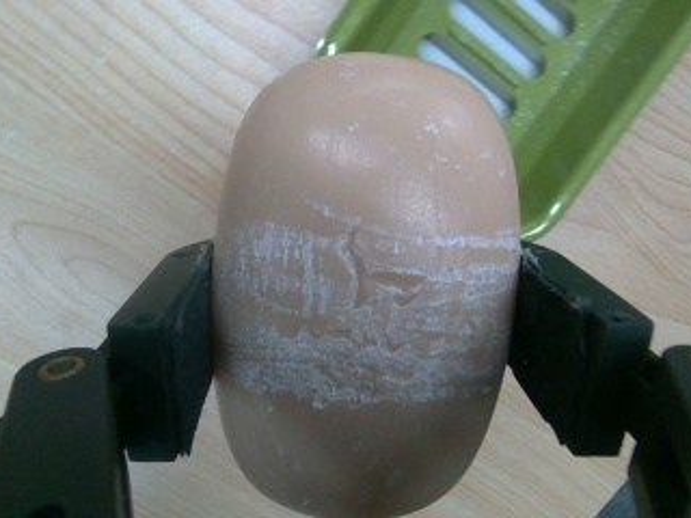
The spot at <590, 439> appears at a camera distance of 3 in.
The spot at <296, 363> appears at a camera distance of 3 in.
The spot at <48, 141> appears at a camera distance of 6 in.
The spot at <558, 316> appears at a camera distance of 3 in.
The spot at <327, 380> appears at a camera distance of 3 in.
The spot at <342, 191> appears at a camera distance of 3 in.
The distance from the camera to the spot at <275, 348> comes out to 3 in.
